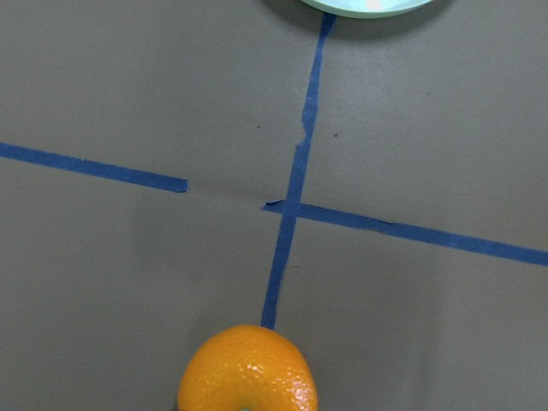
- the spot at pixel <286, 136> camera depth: 27.7 centimetres
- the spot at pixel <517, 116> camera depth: 28.1 centimetres
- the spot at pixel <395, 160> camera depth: 27.5 centimetres
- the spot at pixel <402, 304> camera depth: 26.1 centimetres
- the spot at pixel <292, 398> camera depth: 20.2 centimetres
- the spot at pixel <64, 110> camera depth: 27.8 centimetres
